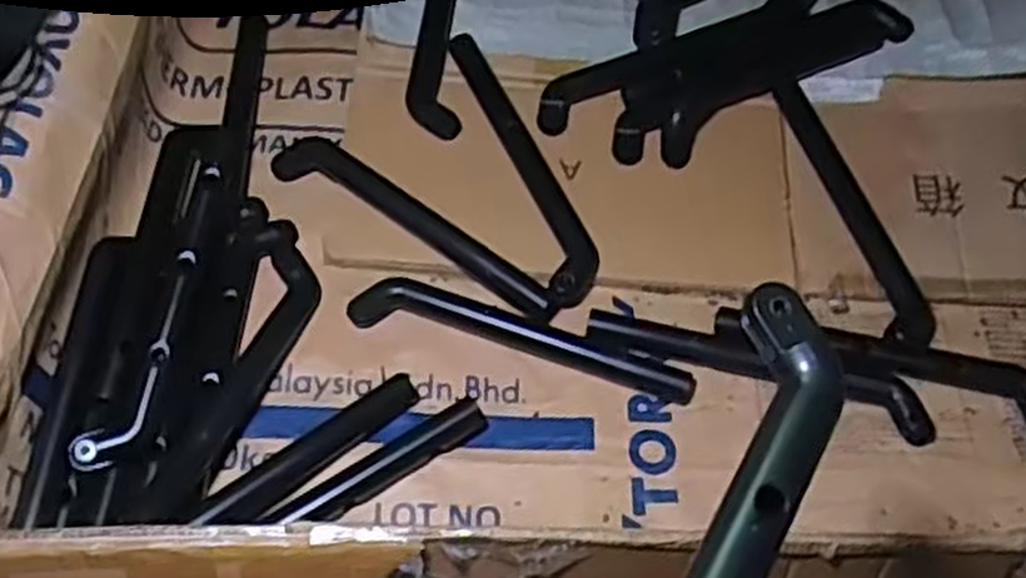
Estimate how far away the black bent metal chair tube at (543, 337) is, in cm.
70.7
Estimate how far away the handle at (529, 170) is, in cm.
76.5
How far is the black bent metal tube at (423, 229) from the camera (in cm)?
74.2
